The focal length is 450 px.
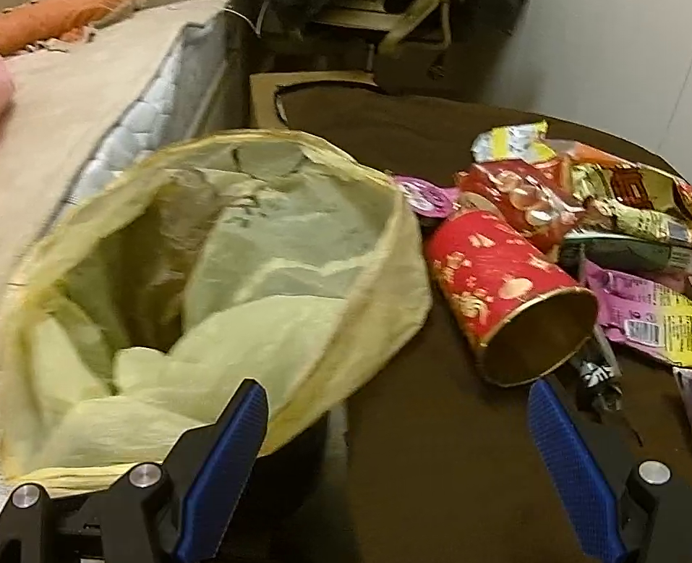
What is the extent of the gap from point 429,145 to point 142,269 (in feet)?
0.919

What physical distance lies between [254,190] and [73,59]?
628mm

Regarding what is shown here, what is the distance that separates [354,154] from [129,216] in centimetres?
19.4

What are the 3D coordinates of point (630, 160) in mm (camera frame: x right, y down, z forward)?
(382, -166, 496)

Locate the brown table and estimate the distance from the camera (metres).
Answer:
(473, 538), 0.156 metres

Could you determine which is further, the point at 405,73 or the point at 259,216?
the point at 405,73

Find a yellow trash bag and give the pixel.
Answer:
[213,299]

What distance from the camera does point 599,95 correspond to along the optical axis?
3.041ft

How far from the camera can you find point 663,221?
0.251 metres

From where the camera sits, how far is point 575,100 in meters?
1.042

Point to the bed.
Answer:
(3, 176)

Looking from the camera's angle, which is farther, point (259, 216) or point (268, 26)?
point (268, 26)

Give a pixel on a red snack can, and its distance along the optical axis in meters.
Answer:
(506,292), 0.186 meters

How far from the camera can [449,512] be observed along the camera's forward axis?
0.165m

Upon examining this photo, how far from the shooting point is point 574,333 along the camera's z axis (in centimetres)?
21.2

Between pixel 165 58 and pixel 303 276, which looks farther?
pixel 165 58

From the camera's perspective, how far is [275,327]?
21.9 cm

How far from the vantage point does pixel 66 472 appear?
15.7 cm

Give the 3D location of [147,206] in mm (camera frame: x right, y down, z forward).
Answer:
(-156, -57, 320)

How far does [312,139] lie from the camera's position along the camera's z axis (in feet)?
1.094

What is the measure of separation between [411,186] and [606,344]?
0.175m
